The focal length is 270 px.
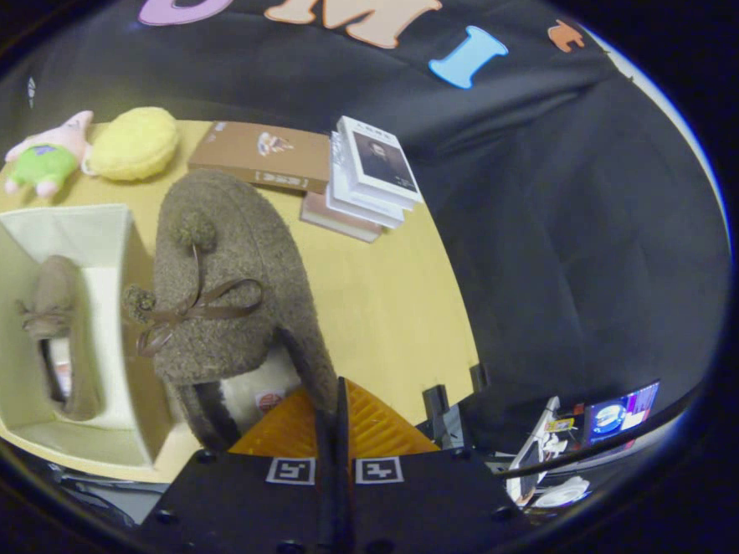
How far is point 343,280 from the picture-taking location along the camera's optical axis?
49.6 cm

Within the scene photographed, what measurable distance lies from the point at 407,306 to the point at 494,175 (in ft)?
2.748

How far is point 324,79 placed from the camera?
1.832ft

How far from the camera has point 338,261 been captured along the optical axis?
51.1cm

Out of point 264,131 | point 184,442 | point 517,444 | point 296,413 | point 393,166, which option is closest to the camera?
point 296,413

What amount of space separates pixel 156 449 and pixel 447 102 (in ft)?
3.560

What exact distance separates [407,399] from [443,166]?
3.248 ft

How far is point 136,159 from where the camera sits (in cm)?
27.2

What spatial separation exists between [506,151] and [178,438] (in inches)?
53.10

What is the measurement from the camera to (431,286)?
0.642 meters

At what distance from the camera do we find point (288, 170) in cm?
44.5

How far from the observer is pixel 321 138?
20.73 inches

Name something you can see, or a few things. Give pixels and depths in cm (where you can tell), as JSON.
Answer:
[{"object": "yellow round cushion", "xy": [133, 142], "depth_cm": 25.8}, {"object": "brown book", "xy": [263, 154], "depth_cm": 43.9}, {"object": "screen", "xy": [618, 416]}, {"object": "open cream storage box", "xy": [125, 244], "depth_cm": 16.7}, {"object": "table", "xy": [397, 320], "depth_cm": 52.7}, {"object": "brown fuzzy slipper", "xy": [229, 294]}]

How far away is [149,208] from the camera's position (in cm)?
32.9

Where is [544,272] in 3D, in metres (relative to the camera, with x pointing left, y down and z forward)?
(-0.703, -0.023, 0.934)

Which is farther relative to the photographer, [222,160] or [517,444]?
[517,444]

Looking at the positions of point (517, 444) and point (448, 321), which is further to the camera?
point (517, 444)

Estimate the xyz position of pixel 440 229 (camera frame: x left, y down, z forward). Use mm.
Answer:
(-344, -257, 1266)
